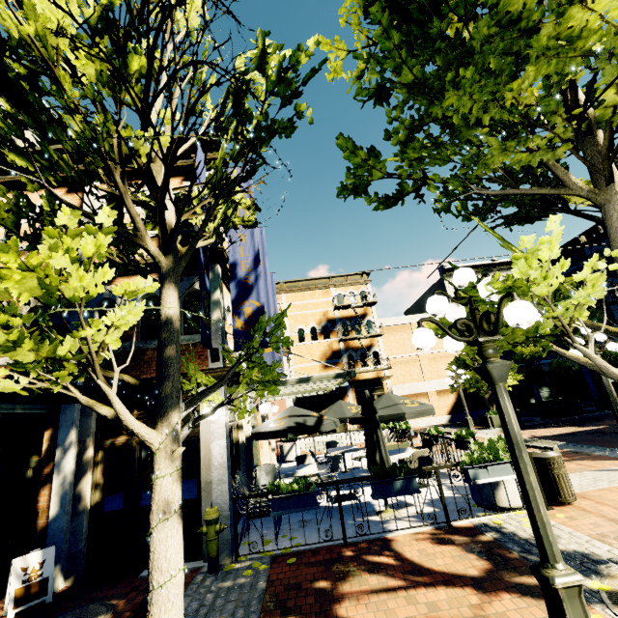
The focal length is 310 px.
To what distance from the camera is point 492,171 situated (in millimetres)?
4094

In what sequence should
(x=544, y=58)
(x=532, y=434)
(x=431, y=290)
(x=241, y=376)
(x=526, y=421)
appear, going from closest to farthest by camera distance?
(x=544, y=58), (x=241, y=376), (x=532, y=434), (x=526, y=421), (x=431, y=290)

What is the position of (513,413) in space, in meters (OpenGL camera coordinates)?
(1.97, -1.01, -2.99)

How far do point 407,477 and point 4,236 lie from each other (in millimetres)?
11045

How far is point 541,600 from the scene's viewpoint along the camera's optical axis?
3.61 meters

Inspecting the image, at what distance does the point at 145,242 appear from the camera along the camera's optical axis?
3930mm

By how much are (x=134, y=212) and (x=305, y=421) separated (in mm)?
6762

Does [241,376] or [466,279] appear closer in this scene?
[466,279]

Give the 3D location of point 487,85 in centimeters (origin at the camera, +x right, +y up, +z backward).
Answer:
(185, 232, -321)

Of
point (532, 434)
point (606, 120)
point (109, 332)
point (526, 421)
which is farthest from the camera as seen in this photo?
point (526, 421)

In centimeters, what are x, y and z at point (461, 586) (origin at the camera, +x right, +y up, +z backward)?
(200, -365, -406)

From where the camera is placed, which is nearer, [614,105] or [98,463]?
[614,105]

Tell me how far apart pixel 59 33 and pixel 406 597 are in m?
7.16

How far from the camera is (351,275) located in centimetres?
2564

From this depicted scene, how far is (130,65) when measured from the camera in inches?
131

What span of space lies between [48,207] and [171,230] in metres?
1.94

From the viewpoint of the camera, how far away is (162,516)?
124 inches

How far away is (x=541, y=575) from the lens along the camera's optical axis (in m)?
2.62

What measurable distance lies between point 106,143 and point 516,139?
176 inches

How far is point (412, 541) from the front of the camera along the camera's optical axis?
5469 millimetres

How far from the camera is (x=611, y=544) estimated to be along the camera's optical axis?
4562 mm

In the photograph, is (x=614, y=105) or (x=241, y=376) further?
(x=241, y=376)

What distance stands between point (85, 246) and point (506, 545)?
22.4 ft
